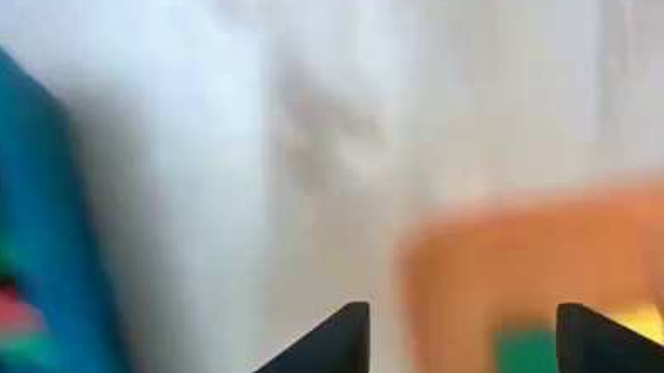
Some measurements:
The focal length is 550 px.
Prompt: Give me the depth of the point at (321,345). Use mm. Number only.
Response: 83

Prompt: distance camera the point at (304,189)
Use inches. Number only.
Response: 8.3

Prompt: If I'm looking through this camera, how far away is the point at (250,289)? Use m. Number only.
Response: 0.207

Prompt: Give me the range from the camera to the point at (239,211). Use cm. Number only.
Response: 20.8

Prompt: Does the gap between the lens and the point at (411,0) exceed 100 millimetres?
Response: yes

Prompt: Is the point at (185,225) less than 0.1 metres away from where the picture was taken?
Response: no

